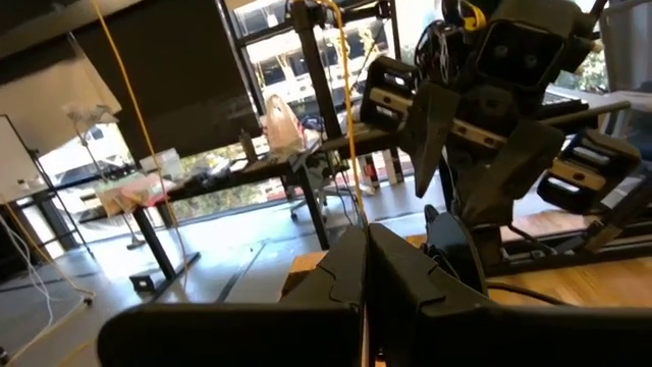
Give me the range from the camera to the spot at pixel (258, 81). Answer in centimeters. Approximately 333 centimeters
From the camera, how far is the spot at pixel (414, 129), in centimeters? Approximately 24 centimeters
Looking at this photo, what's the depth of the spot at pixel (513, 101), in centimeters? Approximately 22 centimeters
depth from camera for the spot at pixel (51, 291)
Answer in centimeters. Approximately 319 centimeters
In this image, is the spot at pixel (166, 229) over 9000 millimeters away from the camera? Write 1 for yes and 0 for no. 0
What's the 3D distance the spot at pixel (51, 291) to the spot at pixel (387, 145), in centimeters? Approximately 383 centimeters
